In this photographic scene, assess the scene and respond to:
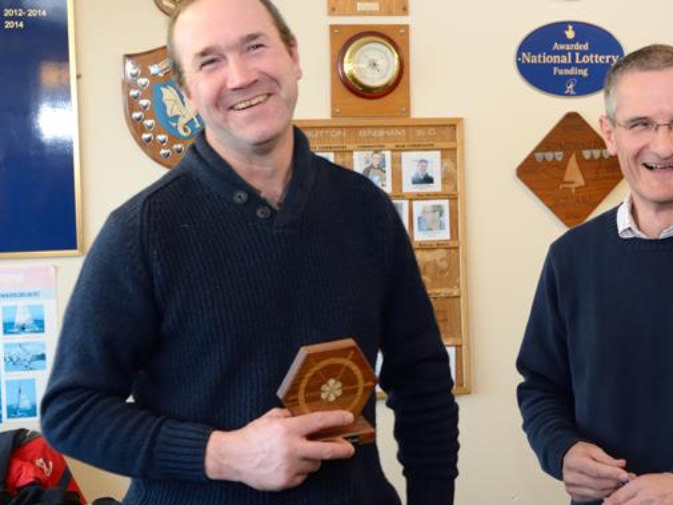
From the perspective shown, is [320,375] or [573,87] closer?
[320,375]

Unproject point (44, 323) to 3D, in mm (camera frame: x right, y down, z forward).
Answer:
(-868, 211, 3117)

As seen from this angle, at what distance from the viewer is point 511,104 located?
10.6 ft

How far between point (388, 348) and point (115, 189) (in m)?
1.70

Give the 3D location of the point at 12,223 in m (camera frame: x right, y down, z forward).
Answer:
(-0.95, -0.09, 3.09)

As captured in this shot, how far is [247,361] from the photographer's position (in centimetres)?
138

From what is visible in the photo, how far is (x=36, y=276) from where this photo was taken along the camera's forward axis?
10.2 ft

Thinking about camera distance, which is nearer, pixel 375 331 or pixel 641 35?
pixel 375 331

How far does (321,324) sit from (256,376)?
0.12 m

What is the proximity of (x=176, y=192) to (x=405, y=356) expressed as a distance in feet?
1.51

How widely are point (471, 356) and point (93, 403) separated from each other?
2030 millimetres

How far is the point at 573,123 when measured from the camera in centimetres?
324

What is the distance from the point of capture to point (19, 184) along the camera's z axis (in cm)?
309

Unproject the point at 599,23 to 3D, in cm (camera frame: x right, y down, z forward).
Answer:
(85, -74, 326)

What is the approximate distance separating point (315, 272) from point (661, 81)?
2.35ft

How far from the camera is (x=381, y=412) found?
10.6ft

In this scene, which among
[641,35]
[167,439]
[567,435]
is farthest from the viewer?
[641,35]

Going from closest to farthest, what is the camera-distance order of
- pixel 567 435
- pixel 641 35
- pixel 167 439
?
pixel 167 439, pixel 567 435, pixel 641 35

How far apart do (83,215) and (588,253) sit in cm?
178

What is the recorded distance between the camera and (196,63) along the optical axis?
148 cm

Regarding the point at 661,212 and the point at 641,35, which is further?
the point at 641,35

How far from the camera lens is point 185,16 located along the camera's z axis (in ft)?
4.90

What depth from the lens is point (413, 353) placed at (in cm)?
165
